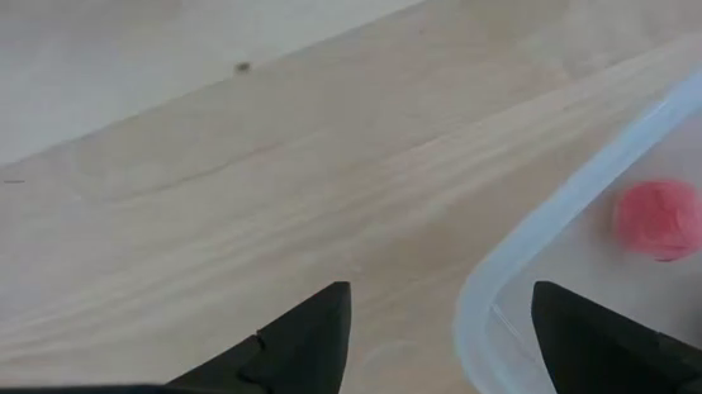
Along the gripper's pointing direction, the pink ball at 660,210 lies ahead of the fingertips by 4 centimeters.
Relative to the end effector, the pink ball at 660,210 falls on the right.
